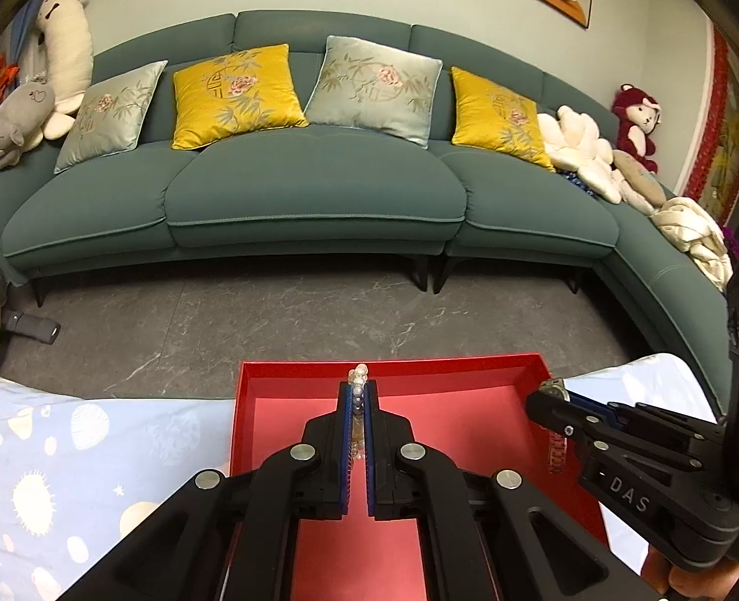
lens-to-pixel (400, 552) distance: 0.15 m
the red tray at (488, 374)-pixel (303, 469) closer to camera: Pixel (303, 469)
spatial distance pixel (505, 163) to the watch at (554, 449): 0.94 m
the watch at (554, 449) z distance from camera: 0.15 m
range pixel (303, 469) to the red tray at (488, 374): 0.21 m
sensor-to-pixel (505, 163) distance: 0.85 m
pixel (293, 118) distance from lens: 0.82 m
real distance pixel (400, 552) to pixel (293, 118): 1.03 m
